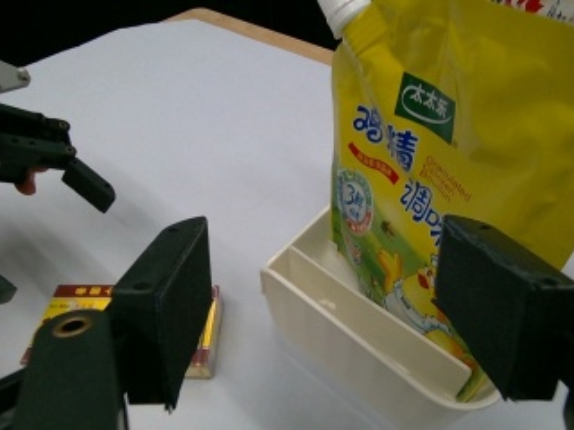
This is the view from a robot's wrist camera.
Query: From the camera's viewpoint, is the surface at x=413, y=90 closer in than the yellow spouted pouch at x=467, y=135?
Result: Nope
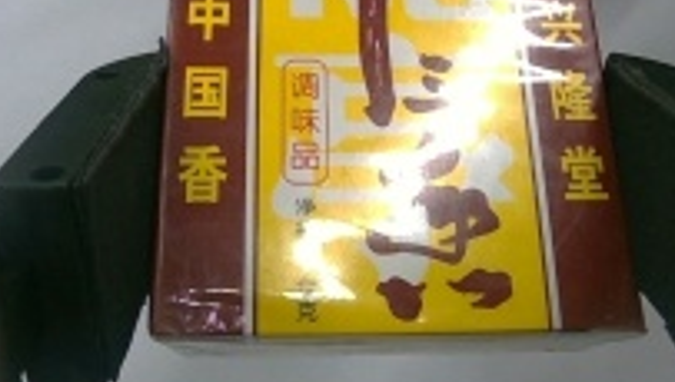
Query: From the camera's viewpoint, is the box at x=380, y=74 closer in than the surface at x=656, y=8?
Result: Yep
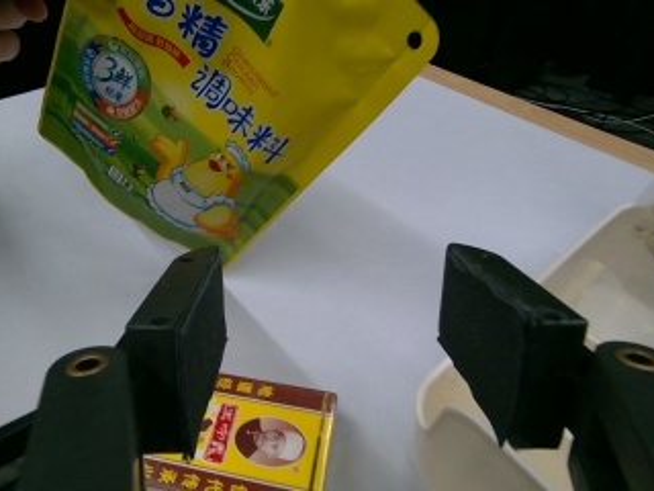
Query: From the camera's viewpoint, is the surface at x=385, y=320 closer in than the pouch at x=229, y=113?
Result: Nope
